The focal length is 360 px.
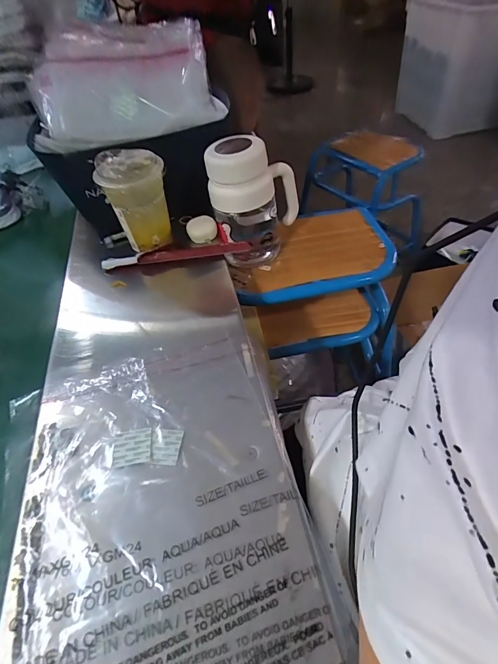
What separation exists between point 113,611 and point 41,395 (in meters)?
0.232

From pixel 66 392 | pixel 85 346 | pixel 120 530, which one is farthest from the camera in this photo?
pixel 85 346

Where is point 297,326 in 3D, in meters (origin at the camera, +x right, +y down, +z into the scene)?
(0.095, -0.011, 0.710)

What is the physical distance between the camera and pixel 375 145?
114.8 centimetres

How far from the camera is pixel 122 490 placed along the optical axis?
0.328 metres

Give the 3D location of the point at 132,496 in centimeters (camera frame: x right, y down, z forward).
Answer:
(-10.3, 14.6, 32.3)

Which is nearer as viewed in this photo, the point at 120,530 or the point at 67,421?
the point at 120,530

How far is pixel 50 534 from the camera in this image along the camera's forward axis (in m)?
0.308

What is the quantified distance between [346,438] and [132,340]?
272mm

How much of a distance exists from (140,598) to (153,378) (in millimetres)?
201

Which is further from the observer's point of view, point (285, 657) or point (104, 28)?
point (104, 28)

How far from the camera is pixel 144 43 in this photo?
657 millimetres

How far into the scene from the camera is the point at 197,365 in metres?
0.414

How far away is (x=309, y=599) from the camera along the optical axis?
0.877ft

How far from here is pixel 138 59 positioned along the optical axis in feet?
2.092

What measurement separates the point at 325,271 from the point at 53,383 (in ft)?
1.387

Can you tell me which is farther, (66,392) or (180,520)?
(66,392)

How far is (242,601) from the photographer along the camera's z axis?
269 millimetres

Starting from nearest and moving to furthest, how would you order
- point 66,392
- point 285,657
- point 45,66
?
point 285,657
point 66,392
point 45,66

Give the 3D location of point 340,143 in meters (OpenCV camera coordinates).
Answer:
(0.291, -0.600, 1.153)

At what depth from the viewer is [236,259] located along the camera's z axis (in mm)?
616

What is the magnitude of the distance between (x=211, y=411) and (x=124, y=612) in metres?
0.173

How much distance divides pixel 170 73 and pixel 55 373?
57.4cm
